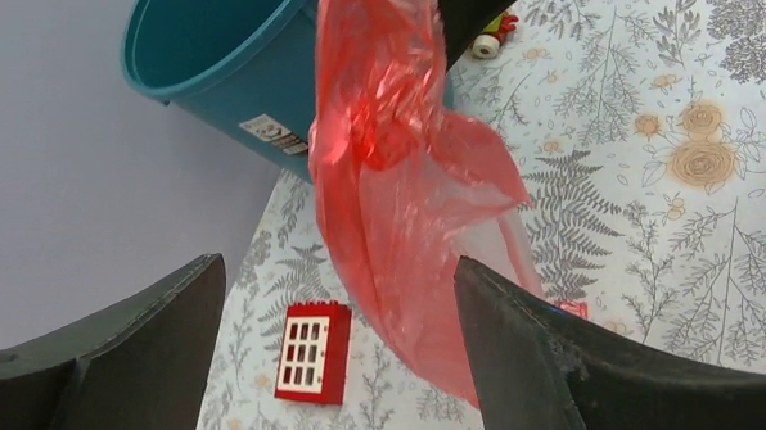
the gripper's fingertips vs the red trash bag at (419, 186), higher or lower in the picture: lower
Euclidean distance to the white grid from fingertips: 38.5 cm
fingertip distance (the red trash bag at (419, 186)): 3.5 cm
